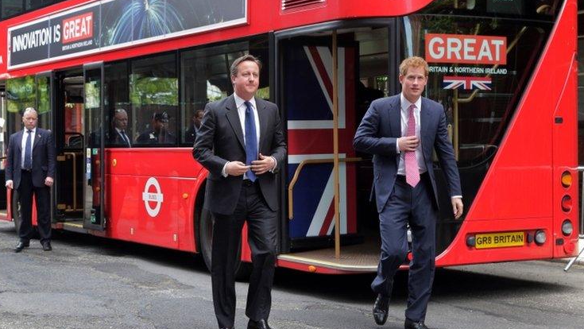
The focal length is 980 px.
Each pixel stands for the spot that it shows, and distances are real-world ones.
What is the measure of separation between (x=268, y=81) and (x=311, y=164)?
2.96 ft

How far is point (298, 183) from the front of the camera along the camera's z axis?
935 centimetres

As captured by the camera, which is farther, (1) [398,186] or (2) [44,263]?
(2) [44,263]

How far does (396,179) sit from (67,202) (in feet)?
26.1

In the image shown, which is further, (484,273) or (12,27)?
(12,27)

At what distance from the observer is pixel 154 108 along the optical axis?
11248 millimetres

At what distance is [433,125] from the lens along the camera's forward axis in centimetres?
708

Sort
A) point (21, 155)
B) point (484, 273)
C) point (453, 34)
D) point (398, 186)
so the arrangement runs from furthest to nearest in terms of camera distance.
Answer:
point (21, 155), point (484, 273), point (453, 34), point (398, 186)

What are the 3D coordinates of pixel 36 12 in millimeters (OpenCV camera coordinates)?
(-3703, -2202, 14242)

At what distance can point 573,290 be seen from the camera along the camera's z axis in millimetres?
9583

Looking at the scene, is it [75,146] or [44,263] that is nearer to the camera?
[44,263]

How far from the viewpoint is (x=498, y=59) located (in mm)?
8677

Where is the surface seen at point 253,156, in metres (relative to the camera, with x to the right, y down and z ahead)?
(-0.27, -0.05, 6.70)

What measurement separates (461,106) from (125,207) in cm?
499

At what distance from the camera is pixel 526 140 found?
8.76 metres

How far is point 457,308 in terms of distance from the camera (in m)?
8.38

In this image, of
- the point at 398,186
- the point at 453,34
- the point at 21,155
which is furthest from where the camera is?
the point at 21,155

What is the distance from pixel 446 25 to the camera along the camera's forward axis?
8390 mm

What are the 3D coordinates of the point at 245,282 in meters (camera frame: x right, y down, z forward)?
(-0.47, 1.19, 9.92)

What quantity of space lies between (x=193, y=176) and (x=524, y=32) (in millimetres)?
3780

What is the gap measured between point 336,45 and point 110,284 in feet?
10.5

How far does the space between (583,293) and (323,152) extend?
2.83 m

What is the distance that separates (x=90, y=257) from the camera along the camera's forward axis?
12.1 m
